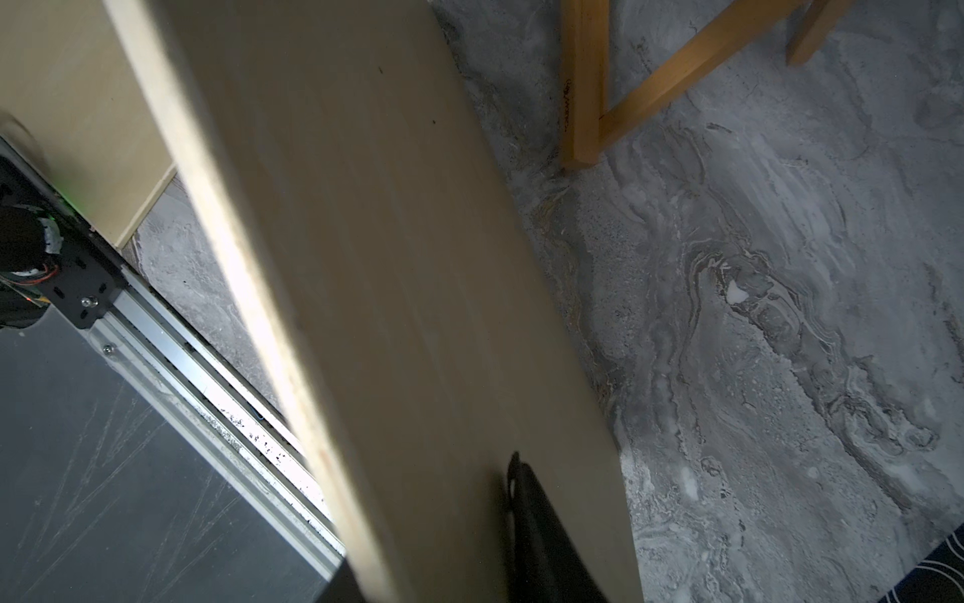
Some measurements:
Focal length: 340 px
fingertips to the wooden easel at [594, 126] along approach axis (centimetres)	25.4
Vertical fingertip aim correction toward the wooden easel at [594, 126] (wrist cam)	up
the wooden easel at [594, 126] left or right of hand	right
